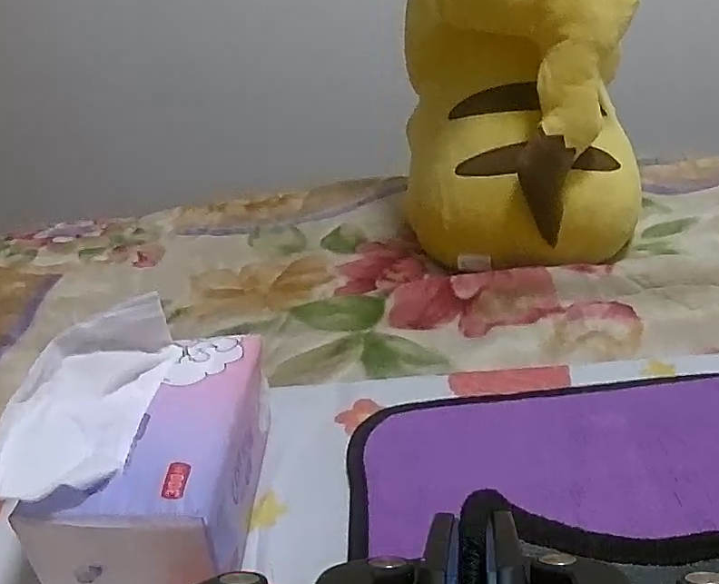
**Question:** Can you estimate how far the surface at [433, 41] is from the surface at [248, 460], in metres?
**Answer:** Estimated: 0.45m.

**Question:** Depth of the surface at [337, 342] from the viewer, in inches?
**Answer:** Approximately 20in.

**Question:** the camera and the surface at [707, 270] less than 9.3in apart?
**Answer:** No.

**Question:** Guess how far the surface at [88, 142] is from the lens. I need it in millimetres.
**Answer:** 1573mm from the camera.

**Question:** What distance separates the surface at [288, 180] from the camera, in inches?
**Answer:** About 63in.

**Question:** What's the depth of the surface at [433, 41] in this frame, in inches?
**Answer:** I'd say 24in.

